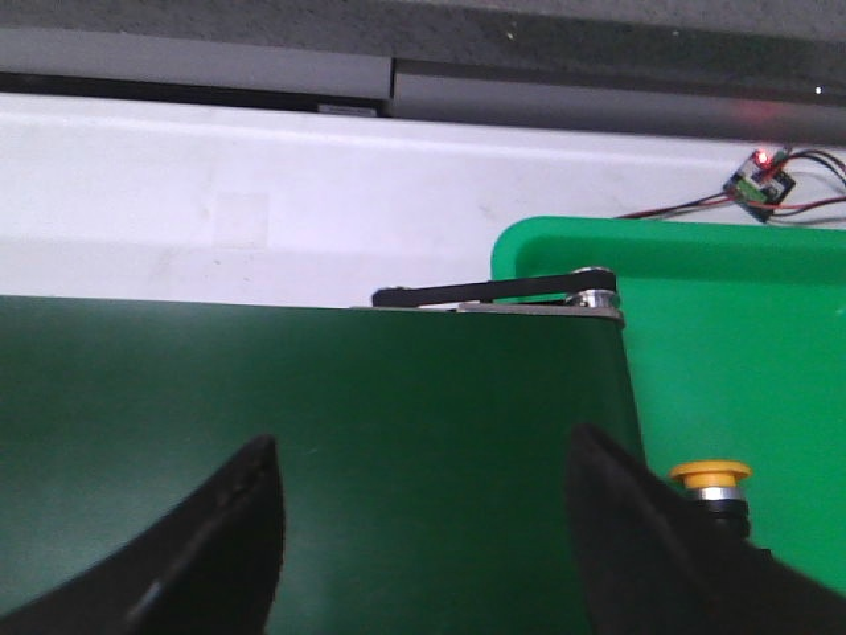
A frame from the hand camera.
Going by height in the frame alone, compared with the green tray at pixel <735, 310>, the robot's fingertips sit lower.
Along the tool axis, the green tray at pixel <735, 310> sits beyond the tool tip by 27 cm.
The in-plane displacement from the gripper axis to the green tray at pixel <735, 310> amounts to 18 cm to the right and 7 cm down.
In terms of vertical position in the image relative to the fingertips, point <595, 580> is further down.
